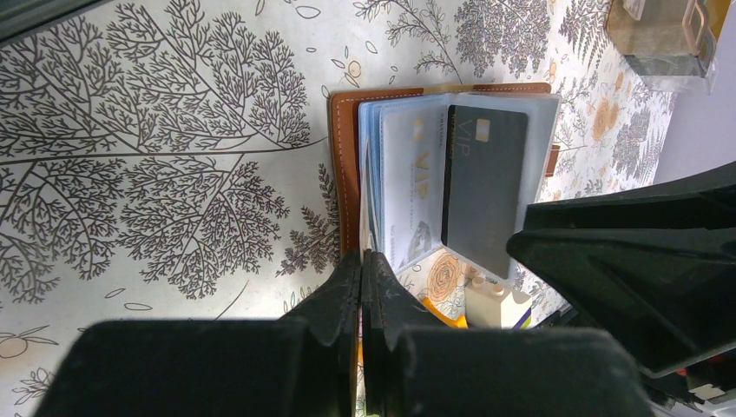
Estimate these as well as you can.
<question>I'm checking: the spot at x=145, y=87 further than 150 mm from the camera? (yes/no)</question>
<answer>no</answer>
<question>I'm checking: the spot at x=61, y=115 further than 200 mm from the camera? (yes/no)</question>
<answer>no</answer>
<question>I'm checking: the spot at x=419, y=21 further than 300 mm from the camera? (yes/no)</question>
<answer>no</answer>
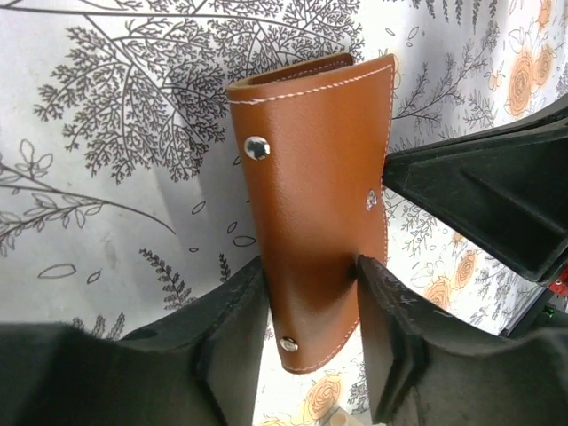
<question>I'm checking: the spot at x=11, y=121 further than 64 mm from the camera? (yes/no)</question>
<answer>yes</answer>
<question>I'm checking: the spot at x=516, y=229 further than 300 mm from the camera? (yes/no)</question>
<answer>no</answer>
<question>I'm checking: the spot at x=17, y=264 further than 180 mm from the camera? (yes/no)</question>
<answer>no</answer>
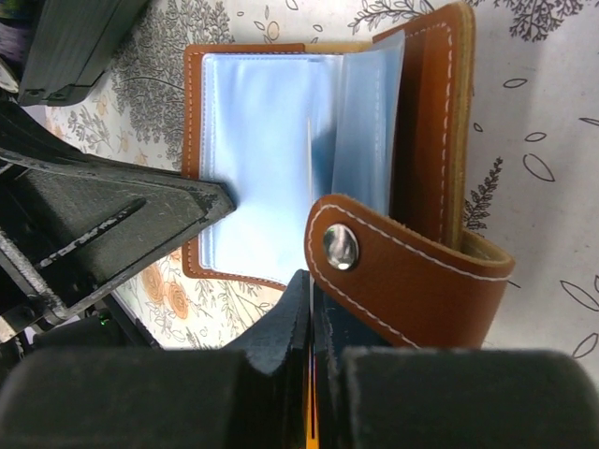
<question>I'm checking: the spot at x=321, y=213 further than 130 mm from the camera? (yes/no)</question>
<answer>no</answer>
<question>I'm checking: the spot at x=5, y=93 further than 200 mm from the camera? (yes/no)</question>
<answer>yes</answer>
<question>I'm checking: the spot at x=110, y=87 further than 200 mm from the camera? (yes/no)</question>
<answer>yes</answer>
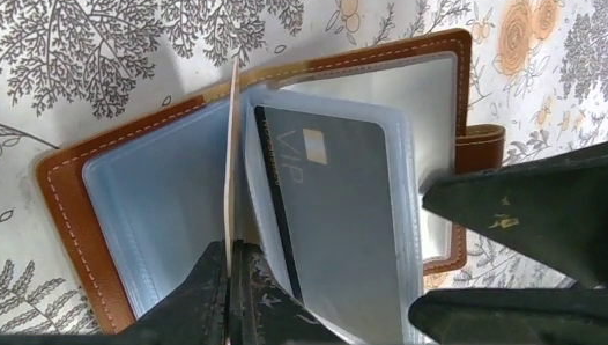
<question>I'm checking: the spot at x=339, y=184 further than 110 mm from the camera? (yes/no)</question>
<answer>yes</answer>
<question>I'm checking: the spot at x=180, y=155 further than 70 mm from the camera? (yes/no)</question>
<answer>yes</answer>
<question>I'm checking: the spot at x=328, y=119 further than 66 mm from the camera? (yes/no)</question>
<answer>yes</answer>
